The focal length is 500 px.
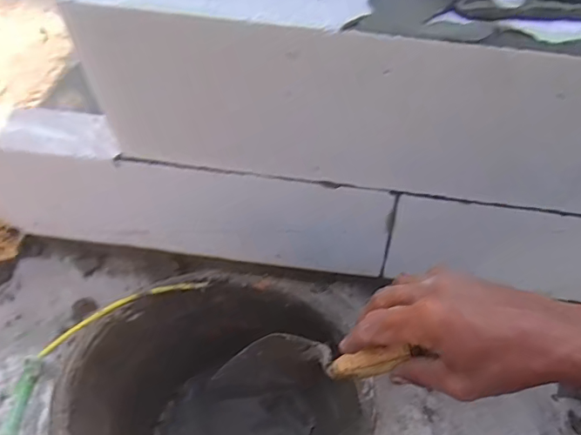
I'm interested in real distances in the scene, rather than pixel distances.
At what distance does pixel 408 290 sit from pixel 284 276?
1.414 ft

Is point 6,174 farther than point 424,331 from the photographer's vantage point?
Yes

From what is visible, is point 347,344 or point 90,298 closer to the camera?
point 347,344

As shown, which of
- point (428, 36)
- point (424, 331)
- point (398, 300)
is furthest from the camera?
point (428, 36)

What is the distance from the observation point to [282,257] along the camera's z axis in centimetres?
76.6

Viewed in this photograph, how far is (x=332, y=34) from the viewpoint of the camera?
0.432 metres

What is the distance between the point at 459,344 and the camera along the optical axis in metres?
0.306

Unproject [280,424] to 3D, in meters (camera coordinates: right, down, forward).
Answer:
(-0.012, 0.255, 0.591)

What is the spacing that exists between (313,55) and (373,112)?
0.297 ft

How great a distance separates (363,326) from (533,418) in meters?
0.421

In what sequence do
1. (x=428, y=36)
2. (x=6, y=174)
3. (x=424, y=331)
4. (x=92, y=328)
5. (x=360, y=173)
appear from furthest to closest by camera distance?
(x=6, y=174) → (x=360, y=173) → (x=92, y=328) → (x=428, y=36) → (x=424, y=331)

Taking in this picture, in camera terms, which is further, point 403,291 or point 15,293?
point 15,293

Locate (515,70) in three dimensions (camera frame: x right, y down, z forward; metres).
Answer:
(0.193, -0.125, 0.430)

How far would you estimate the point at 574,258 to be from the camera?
2.075ft

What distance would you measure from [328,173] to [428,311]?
28.7 centimetres

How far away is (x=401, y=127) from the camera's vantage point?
1.705 feet

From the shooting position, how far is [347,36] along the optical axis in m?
0.432

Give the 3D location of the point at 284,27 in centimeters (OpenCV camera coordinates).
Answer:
(-0.4, -15.8, 44.0)

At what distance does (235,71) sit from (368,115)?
0.445 ft

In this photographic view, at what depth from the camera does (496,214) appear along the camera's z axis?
616 mm

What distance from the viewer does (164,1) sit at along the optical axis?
45.7 centimetres

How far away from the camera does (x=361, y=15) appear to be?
0.440 metres

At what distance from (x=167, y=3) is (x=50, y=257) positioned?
0.521 meters
